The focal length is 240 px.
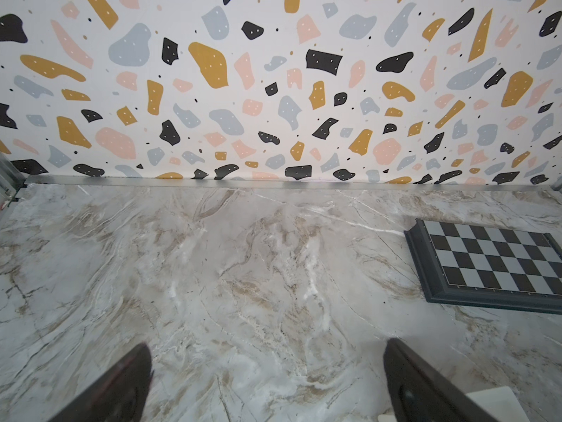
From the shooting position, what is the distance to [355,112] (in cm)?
40.7

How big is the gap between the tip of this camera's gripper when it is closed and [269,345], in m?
0.233

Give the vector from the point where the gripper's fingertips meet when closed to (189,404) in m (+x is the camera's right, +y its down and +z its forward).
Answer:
(-0.097, 0.149, 0.159)

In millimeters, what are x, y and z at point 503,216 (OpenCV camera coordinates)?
(448, 11, 506)

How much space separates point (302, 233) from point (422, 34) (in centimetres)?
30.7

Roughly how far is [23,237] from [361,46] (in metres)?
0.549

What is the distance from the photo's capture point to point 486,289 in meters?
0.358

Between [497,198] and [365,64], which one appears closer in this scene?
[365,64]

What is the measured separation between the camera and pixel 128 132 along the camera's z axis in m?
0.375

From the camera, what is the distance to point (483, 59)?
37.2 centimetres

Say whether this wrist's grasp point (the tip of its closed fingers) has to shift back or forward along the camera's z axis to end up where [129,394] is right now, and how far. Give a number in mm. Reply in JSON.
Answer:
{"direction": "back", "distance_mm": 19}

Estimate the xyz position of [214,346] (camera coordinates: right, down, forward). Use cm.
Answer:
(-8.4, 16.0, 28.8)

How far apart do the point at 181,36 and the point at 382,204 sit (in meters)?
0.416

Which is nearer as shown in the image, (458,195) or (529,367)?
(529,367)

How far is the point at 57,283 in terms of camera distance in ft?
0.979

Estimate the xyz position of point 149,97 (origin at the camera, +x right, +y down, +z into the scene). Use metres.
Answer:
(-0.194, -0.155, 0.341)

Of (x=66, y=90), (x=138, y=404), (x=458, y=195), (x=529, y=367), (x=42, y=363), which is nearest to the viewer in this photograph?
(x=138, y=404)

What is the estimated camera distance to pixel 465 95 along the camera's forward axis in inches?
16.19

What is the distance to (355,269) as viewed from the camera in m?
0.383

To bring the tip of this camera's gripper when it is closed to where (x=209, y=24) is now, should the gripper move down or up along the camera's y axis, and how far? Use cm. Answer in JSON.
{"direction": "up", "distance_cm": 26.4}

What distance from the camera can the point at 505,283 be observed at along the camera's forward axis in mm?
368

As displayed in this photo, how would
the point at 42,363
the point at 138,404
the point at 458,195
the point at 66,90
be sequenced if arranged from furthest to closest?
1. the point at 458,195
2. the point at 66,90
3. the point at 42,363
4. the point at 138,404

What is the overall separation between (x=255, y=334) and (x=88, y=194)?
0.355 meters

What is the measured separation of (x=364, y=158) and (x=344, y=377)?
0.359 metres

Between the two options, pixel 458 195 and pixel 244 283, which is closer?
pixel 244 283

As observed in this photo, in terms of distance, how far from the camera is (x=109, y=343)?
0.271 meters

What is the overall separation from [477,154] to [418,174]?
112 millimetres
